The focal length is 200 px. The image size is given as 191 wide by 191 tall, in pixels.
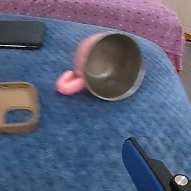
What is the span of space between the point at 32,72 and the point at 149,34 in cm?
81.2

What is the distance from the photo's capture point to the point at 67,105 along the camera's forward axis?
0.22 meters

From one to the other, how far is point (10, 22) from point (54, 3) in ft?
1.92

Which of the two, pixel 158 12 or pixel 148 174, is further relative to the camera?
pixel 158 12

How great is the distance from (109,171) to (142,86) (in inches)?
5.43

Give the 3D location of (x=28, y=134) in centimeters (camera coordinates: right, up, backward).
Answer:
(-6.3, -3.8, -17.7)

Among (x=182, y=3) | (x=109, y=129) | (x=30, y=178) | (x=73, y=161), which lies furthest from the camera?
(x=182, y=3)

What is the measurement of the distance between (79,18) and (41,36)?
627mm

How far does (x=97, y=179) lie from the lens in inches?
6.11

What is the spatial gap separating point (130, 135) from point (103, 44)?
112mm

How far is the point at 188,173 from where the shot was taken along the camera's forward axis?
0.17 meters

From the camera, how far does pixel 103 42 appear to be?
0.23 meters

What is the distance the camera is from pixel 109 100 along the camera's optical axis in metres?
0.23

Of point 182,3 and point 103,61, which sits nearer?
point 103,61

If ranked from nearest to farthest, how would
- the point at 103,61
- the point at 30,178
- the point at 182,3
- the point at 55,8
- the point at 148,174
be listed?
the point at 148,174 → the point at 30,178 → the point at 103,61 → the point at 55,8 → the point at 182,3

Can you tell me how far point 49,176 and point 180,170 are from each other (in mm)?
128

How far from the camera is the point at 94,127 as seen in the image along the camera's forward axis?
0.20 meters

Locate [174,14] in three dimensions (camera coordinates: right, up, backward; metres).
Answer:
(0.452, 0.415, -0.941)

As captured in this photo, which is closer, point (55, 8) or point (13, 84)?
point (13, 84)

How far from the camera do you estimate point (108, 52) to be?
252 mm

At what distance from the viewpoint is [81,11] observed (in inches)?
33.98

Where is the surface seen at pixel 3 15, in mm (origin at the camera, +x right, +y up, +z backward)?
(-198, 180, -374)

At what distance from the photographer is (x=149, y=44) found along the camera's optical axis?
1.292ft
